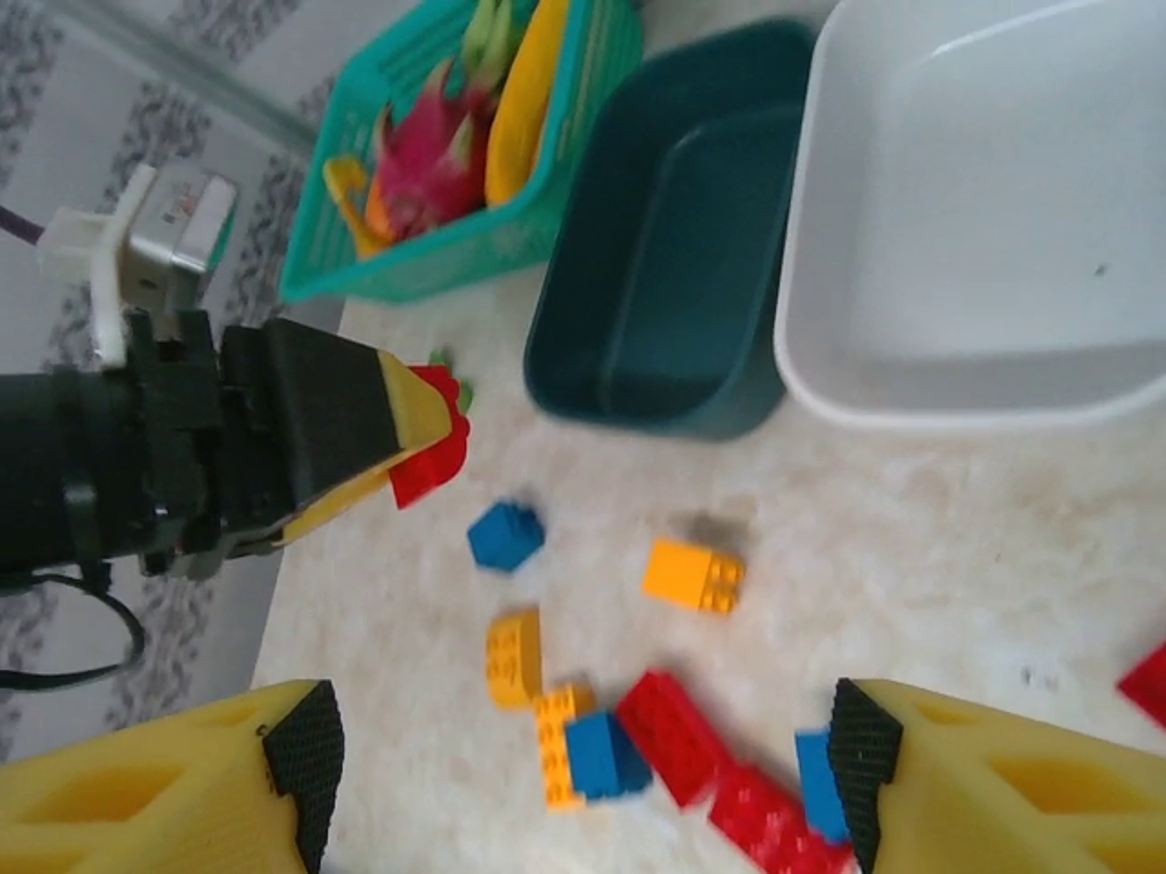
Input: Split the photo with one vertical cut so the blue brick at pixel (507, 536) and the yellow-orange block at pixel (698, 578) land in different parts: is the yellow-orange block at pixel (698, 578) in the right or left part?
Output: right
Input: If the camera pans right, does the white tray at pixel (973, 274) leave the frame earlier or later than whatever is at the centre right now?
Output: later
Input: Reading the objects left to right like words in a sentence, does the yellow lego brick at pixel (512, 641) come before or after the yellow-orange block at pixel (698, 578)?
Output: before
